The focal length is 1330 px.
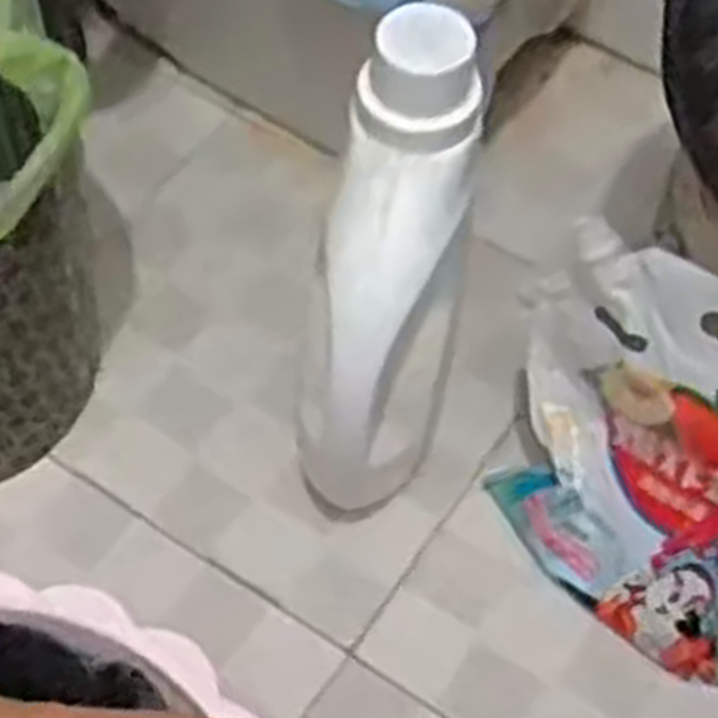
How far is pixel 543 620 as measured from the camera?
2.497 ft

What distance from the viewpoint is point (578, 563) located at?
765 millimetres

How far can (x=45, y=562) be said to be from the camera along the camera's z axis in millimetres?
761

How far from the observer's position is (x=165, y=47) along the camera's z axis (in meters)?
0.977

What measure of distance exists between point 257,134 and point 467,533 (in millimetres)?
326

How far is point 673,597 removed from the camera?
731 mm

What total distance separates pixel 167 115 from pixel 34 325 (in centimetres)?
31.5

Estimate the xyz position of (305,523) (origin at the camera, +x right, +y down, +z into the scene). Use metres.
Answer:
(-0.032, 0.099, 0.794)

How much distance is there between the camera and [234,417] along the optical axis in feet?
2.719

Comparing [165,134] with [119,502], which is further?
[165,134]

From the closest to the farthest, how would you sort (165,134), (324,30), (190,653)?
(190,653)
(324,30)
(165,134)

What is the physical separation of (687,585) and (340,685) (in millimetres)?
197

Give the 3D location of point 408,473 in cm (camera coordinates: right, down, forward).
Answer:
(2.9, 6.8, 78.8)

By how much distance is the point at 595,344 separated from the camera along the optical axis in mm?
714

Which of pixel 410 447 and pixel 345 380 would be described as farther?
pixel 410 447

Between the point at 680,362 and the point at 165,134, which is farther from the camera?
the point at 165,134

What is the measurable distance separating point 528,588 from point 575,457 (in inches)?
3.16

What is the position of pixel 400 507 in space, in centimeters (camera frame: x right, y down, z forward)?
(2.4, 8.9, 79.7)

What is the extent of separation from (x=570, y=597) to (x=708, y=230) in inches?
8.65

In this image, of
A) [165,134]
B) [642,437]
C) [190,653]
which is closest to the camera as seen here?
[190,653]

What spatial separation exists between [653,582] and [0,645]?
0.351 m

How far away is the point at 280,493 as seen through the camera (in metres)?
0.802

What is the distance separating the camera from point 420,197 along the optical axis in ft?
2.119
